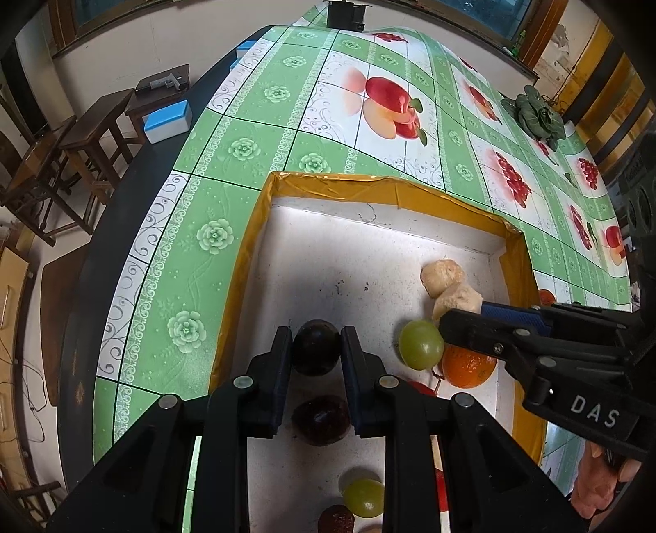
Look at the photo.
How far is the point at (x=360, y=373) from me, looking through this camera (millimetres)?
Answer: The depth is 85 millimetres.
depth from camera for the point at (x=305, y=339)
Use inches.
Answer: It's roughly 4.5 inches from the lens.
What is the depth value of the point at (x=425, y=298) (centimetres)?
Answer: Somewhere near 15.3 centimetres.
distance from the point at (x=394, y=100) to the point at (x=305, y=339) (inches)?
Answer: It comes to 9.3 inches.
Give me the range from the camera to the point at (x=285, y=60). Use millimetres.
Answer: About 186 millimetres from the camera.
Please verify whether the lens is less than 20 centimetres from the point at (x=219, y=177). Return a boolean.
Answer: true
